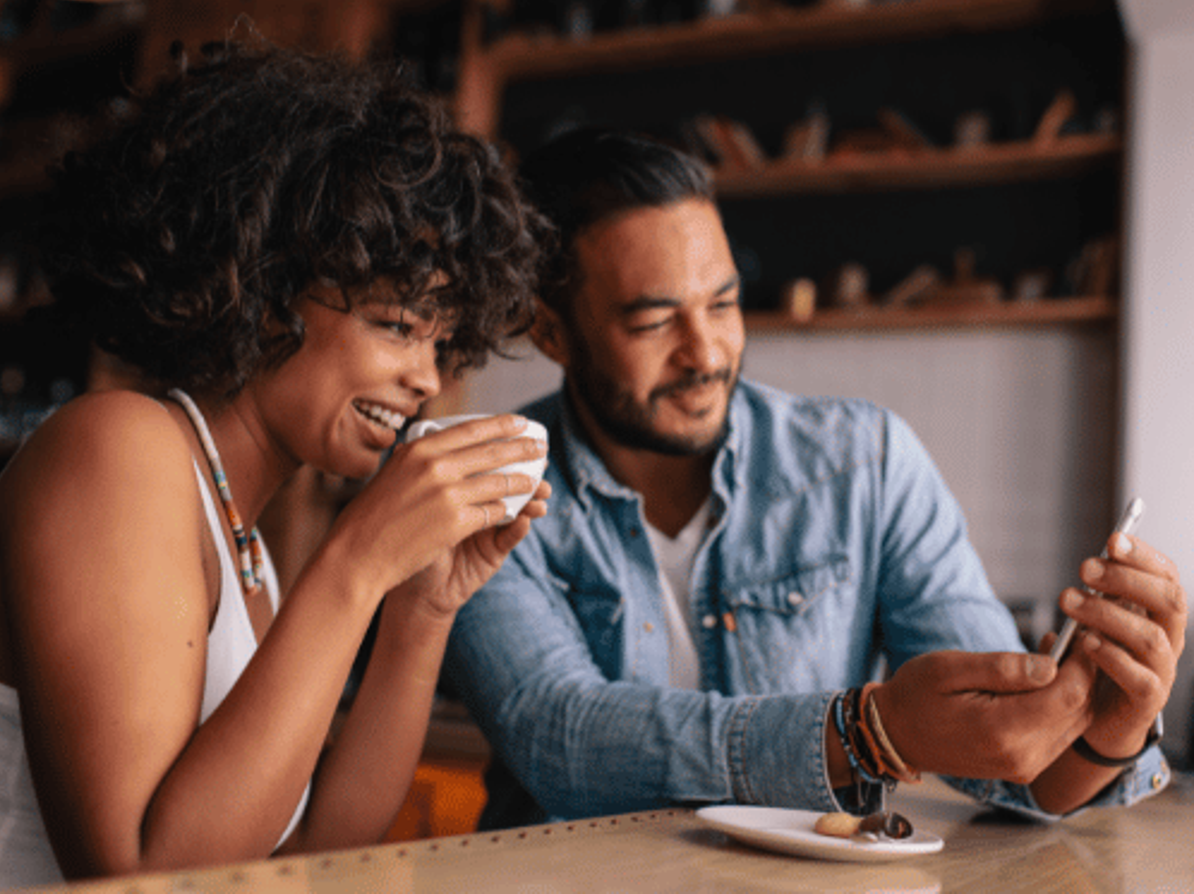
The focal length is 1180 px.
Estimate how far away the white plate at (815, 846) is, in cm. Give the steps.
Endpoints: (695, 813), (942, 849)
Actual size ≈ 19.2 cm
Apparent size = √((942 - 695)² + (849 - 813)²) = 250 px
Distance = focal length × actual size / apparent size = 1180 × 19.2 / 250 = 90.6 cm
